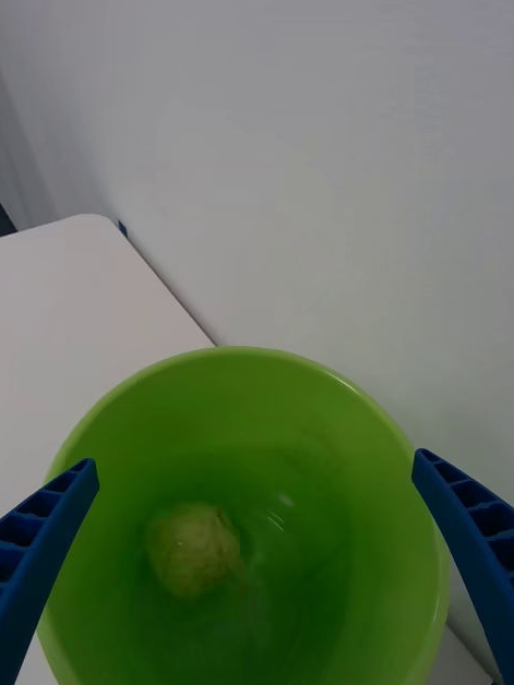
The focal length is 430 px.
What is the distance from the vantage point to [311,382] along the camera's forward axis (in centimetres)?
23.0

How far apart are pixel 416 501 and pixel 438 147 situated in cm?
16.7

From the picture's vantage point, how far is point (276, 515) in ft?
1.035

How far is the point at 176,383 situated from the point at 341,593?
0.154 metres

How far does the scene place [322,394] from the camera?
0.231m

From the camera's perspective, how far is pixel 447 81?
190mm

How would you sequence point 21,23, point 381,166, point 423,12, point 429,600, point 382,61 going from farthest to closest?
point 21,23 > point 381,166 > point 382,61 > point 423,12 > point 429,600

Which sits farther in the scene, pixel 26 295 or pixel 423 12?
pixel 26 295

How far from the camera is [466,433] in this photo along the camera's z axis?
26.5 cm

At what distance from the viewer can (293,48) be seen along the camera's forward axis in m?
0.250

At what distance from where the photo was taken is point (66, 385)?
45.4cm

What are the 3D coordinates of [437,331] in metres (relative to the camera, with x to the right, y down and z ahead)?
(0.105, -0.007, 0.252)

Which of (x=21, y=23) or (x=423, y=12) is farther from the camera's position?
(x=21, y=23)

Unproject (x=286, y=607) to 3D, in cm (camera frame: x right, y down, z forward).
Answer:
(2.0, 17.9, 28.7)

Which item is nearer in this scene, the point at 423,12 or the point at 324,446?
the point at 423,12

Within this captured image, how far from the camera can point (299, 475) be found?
0.941 ft

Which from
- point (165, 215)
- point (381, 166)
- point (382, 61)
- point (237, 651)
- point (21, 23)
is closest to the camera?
point (382, 61)

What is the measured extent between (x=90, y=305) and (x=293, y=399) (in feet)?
1.219

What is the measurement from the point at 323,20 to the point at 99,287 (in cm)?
41.4

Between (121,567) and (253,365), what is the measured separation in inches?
5.60

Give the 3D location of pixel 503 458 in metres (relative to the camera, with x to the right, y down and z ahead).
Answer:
(0.145, 0.068, 0.250)

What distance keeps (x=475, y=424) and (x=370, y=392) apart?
0.270ft

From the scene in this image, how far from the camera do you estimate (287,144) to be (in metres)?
0.286
